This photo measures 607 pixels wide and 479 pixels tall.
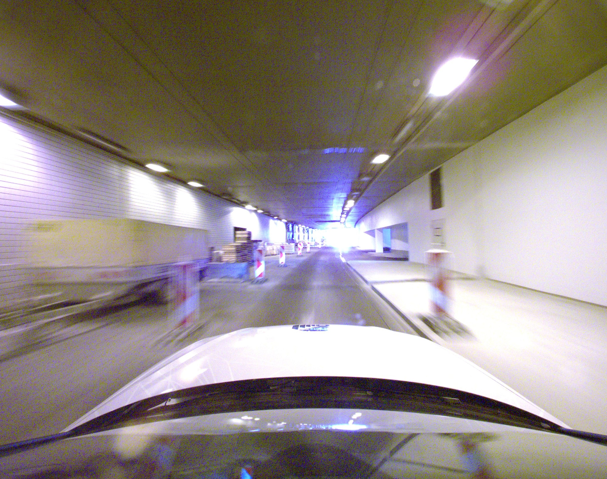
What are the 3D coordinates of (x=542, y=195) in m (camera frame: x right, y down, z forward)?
(5.31, -0.94, 5.12)

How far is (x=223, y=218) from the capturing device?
15631mm

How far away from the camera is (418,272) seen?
8601 mm

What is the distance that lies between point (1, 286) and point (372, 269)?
10.7 m

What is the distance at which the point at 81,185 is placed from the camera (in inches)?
253

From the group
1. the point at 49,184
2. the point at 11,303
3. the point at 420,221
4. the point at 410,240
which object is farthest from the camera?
the point at 410,240

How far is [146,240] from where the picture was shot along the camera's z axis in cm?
452

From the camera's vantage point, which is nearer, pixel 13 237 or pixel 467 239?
pixel 13 237

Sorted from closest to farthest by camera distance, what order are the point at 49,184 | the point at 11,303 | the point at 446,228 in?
the point at 11,303 → the point at 49,184 → the point at 446,228

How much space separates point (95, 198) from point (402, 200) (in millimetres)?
14068

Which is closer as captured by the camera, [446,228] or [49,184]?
[49,184]

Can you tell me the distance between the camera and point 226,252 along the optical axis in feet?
39.9

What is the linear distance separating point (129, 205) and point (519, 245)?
12.0 meters

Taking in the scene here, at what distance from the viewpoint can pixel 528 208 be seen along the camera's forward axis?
5496 millimetres

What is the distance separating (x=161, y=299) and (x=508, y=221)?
29.6ft

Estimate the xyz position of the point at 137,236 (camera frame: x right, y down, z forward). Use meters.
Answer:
(-3.25, -0.04, 4.33)

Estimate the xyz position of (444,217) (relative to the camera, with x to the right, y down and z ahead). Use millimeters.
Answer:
(5500, -823, 9145)

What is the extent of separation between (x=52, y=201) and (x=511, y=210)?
11788 millimetres

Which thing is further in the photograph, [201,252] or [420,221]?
[420,221]

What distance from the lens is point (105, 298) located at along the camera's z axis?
5.42 metres

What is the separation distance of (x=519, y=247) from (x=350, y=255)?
1521 cm

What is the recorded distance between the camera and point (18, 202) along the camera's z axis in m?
5.08

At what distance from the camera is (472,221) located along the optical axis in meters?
7.46
